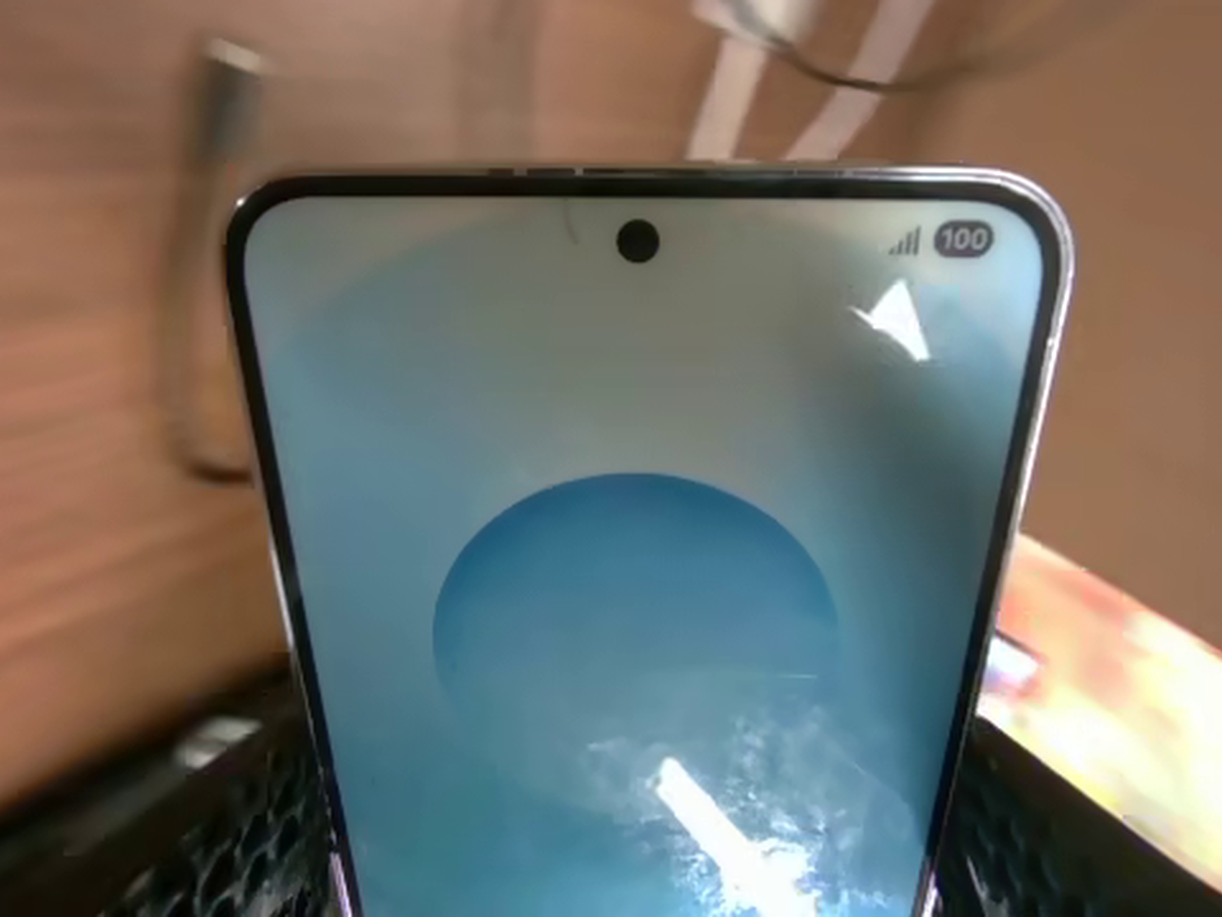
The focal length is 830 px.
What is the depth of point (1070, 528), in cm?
79.3
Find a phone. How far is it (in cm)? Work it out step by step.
Location: (647, 393)
Endpoints: (273, 542), (1009, 542)
Apparent size = 1009 - 273 = 736 px
Real size: about 7.3 cm
Distance from the camera = focal length * real size / apparent size = 830 * 7.3 / 736 = 8.2 cm
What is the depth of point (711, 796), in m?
0.093
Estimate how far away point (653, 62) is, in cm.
38.8
